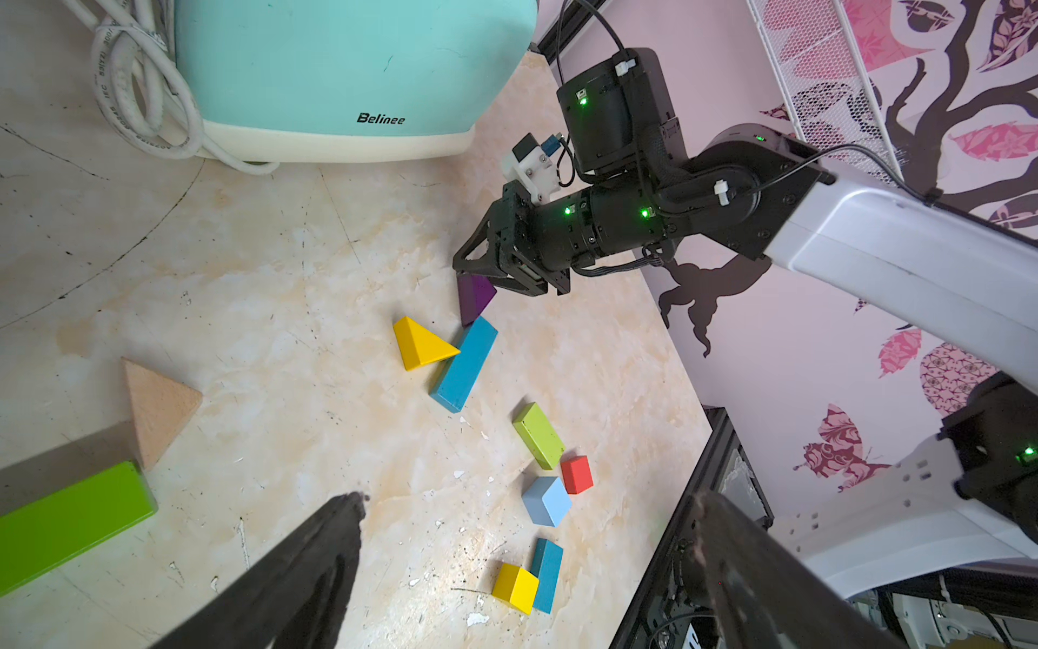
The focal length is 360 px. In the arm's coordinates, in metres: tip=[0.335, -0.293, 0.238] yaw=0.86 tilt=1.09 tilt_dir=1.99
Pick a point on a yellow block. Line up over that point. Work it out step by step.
Yellow block: at (517, 584)
Going straight down, the gripper lands at: (318, 509)
Error right in the image ≈ 0.159 m
Error up in the image ≈ -0.053 m
Image right, in the arm's axes = (cos(yaw), sin(yaw)) = (cos(0.86), sin(0.86)) = (0.652, 0.758)
Image up, in the arm's axes = (-sin(yaw), cos(yaw)) = (-0.758, 0.652)
Move = error right · image right + error up · image up = 0.159 · (0.652, 0.758) + (-0.053) · (-0.758, 0.652) = (0.144, 0.086) m
Goal = tip + move = (0.335, -0.293) + (0.144, 0.086) = (0.479, -0.207) m
Distance to move = √(0.144² + 0.086²) = 0.168 m
Lined up already (within 0.02 m)? 0.168 ≥ 0.02, so no
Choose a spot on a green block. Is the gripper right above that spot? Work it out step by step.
Green block: at (535, 429)
Going straight down, the gripper lands at: (318, 509)
Error right in the image ≈ 0.186 m
Error up in the image ≈ 0.069 m
Image right, in the arm's axes = (cos(yaw), sin(yaw)) = (cos(0.86), sin(0.86)) = (0.652, 0.758)
Image up, in the arm's axes = (-sin(yaw), cos(yaw)) = (-0.758, 0.652)
Move = error right · image right + error up · image up = 0.186 · (0.652, 0.758) + 0.069 · (-0.758, 0.652) = (0.069, 0.186) m
Goal = tip + move = (0.335, -0.293) + (0.069, 0.186) = (0.404, -0.107) m
Distance to move = √(0.069² + 0.186²) = 0.198 m
Lined up (within 0.02 m)? 0.198 ≥ 0.02, so no
